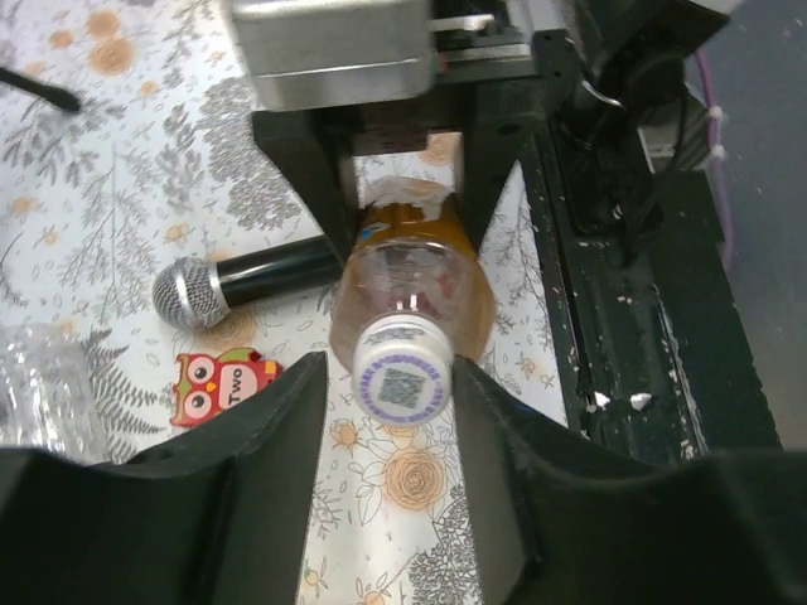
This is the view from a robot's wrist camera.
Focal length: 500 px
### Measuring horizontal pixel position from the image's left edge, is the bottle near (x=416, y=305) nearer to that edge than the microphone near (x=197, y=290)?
no

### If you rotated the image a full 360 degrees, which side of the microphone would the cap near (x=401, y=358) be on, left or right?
right

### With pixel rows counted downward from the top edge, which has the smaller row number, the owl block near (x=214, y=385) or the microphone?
the microphone

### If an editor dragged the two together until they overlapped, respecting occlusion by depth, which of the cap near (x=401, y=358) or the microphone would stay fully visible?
the cap

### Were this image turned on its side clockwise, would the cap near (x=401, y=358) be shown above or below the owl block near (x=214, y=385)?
below

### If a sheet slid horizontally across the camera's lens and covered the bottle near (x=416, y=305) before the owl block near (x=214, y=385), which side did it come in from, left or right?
right

